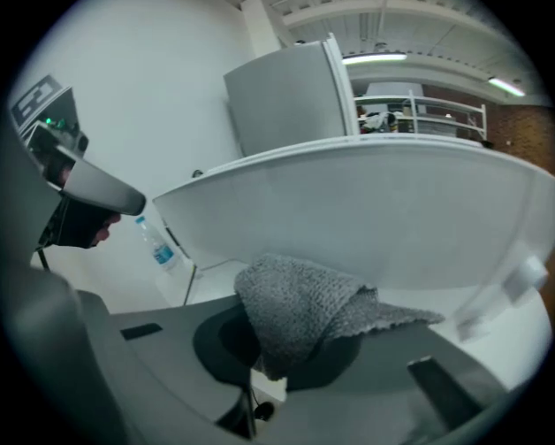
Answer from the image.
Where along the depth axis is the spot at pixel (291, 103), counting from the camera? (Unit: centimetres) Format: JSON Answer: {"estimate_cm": 44.5}
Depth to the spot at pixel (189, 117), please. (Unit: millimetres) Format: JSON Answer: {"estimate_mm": 451}
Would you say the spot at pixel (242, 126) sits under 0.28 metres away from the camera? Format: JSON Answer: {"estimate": false}
